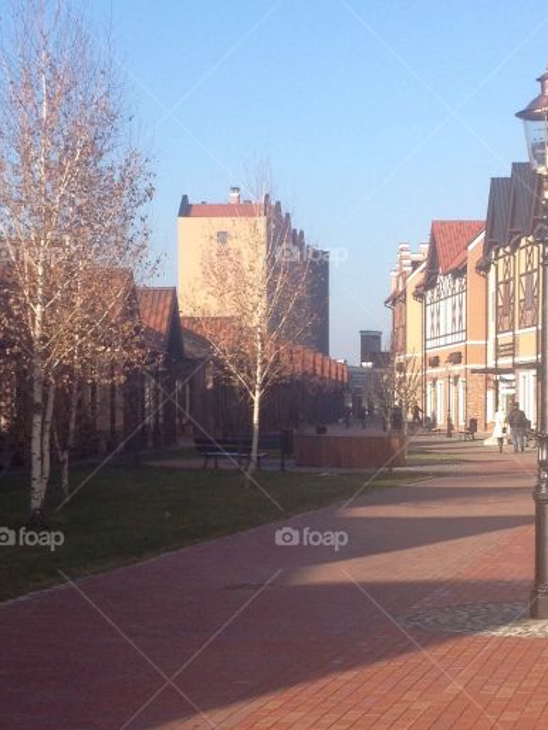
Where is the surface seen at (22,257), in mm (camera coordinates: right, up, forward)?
(-3487, 1476, 22933)

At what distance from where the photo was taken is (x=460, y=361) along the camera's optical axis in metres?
78.8

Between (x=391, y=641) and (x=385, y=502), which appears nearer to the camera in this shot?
(x=391, y=641)

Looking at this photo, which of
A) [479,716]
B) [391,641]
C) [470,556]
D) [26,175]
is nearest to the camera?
[479,716]

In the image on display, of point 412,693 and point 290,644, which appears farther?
point 290,644

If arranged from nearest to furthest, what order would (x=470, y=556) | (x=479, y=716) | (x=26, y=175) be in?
(x=479, y=716) < (x=470, y=556) < (x=26, y=175)

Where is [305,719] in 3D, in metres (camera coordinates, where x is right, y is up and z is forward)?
(0.17, -1.91, 8.80)

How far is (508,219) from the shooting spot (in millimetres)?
59415

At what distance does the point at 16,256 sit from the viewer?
910 inches

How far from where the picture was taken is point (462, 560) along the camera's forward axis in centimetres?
1700

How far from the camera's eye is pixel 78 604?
1371 cm

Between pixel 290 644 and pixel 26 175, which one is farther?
pixel 26 175

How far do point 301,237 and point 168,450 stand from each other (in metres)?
9.53

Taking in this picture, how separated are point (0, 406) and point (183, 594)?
12530mm

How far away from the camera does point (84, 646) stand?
11371 mm

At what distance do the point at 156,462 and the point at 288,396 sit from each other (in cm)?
993

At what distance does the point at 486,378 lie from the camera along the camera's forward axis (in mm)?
73144

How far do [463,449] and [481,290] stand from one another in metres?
24.8

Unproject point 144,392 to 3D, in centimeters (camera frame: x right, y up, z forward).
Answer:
(-379, -82, 4818)

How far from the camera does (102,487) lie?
1238 inches

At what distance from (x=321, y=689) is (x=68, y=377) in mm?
15275

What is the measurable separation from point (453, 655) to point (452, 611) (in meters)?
2.16

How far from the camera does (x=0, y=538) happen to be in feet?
65.3
